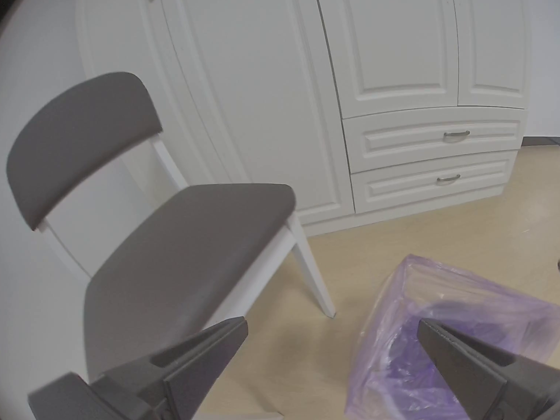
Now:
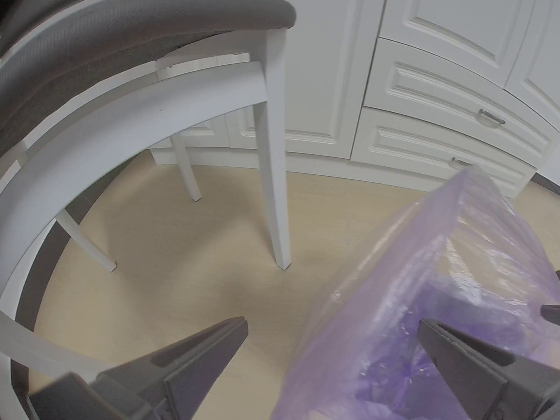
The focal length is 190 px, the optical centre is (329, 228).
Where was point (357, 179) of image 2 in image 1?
[366, 224]
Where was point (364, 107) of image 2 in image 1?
[351, 174]
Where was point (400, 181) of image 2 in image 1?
[401, 213]
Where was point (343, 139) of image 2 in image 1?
[344, 201]
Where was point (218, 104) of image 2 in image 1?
[276, 261]
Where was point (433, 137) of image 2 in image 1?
[414, 172]
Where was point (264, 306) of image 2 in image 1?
[326, 348]
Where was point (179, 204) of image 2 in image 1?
hidden
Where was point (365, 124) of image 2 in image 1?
[357, 185]
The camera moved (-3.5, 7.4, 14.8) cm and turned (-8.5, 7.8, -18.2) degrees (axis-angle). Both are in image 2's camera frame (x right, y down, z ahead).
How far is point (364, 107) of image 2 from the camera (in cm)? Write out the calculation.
Match in image 1: (351, 174)
Lens distortion: too large to triangulate
Depth by eye ≈ 46.2 cm
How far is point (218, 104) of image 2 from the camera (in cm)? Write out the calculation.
Match in image 1: (276, 261)
Lens distortion: too large to triangulate
Depth by eye ≈ 12.0 cm
